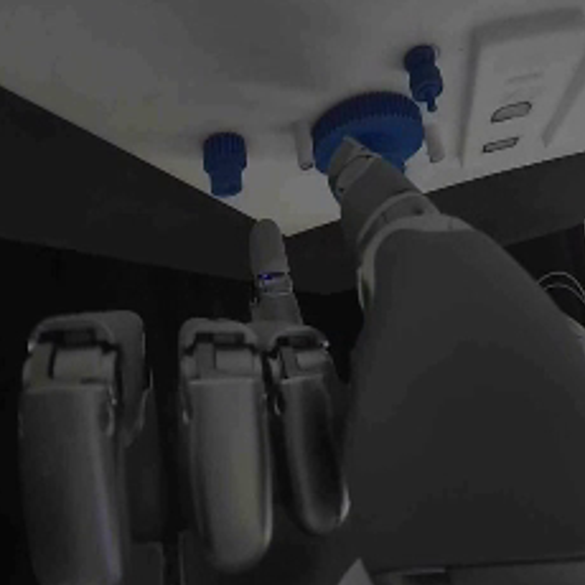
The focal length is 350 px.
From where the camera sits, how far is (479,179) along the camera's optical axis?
257 mm

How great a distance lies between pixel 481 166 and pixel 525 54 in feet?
0.406

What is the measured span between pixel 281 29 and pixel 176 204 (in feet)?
0.471

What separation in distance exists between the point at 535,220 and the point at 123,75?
543mm

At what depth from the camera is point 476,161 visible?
0.672 feet

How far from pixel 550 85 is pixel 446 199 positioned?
0.579 ft

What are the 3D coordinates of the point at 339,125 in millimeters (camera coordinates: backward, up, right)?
(-148, 61, 20)

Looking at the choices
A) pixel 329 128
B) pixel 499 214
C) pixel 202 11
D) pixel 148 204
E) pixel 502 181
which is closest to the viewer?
pixel 202 11

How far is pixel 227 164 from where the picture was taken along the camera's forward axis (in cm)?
15.6

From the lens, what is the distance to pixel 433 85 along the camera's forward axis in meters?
0.117

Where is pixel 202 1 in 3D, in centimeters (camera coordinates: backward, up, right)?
(-8.9, 7.0, -3.0)

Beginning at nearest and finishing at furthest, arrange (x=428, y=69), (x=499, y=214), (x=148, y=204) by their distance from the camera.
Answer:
(x=428, y=69) < (x=148, y=204) < (x=499, y=214)

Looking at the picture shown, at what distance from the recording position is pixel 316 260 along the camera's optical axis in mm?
443

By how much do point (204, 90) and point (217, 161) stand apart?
1.26 inches

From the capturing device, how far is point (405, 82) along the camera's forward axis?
0.451ft

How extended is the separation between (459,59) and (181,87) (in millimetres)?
116

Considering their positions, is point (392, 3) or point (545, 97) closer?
point (392, 3)

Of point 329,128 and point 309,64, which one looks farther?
point 329,128

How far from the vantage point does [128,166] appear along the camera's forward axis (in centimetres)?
16.8

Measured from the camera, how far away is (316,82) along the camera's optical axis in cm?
13.3

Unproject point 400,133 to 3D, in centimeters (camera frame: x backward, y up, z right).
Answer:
(-15.3, 6.2, 5.1)

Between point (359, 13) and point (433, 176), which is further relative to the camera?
point (433, 176)

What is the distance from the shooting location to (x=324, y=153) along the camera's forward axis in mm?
163
